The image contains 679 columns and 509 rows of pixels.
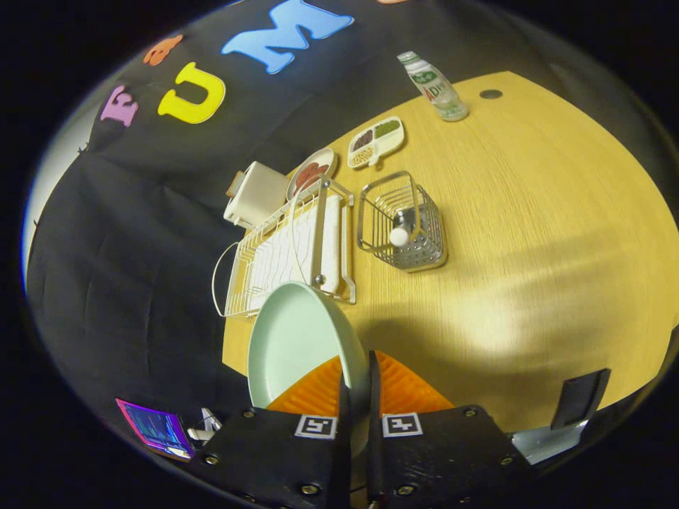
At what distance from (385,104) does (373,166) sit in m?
0.399

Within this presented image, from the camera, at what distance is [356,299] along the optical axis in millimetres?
351

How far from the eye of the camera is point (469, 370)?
18.4cm

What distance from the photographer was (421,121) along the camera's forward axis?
42.5 cm

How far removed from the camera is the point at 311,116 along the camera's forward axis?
0.672m

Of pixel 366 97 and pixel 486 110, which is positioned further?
pixel 366 97

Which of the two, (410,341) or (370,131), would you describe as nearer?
(410,341)

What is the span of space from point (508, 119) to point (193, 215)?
129.1 centimetres

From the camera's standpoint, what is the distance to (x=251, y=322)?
0.602 meters

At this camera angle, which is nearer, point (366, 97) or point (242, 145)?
point (366, 97)

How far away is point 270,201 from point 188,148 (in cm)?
54.6

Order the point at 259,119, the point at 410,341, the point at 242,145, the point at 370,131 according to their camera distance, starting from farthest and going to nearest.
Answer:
the point at 242,145, the point at 259,119, the point at 370,131, the point at 410,341

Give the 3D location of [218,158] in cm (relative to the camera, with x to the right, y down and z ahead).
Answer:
(-52.3, -46.3, 80.5)

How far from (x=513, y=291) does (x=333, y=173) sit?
0.509 m

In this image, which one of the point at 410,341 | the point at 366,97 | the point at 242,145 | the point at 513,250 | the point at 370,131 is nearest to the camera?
the point at 513,250

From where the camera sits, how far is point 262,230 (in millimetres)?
686

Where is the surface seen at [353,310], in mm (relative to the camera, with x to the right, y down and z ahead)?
(20, 98, 344)

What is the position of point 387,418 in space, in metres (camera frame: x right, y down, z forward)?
(0.015, 0.069, 0.063)

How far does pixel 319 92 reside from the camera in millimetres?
577

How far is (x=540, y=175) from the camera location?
0.665ft

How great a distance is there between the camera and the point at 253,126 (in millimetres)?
692

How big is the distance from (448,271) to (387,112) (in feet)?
1.930

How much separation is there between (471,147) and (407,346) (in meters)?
0.370
